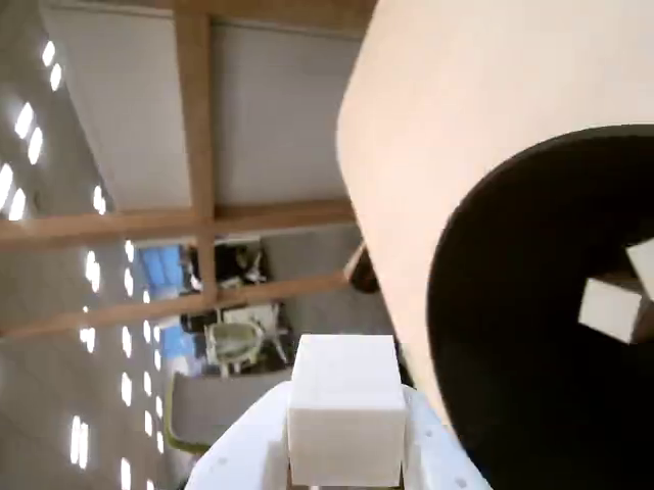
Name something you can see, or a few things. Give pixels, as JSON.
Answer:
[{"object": "white cube", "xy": [343, 408]}, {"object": "pot", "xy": [543, 307]}]

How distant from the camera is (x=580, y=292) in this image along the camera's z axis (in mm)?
175

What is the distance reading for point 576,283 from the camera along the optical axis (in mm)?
173
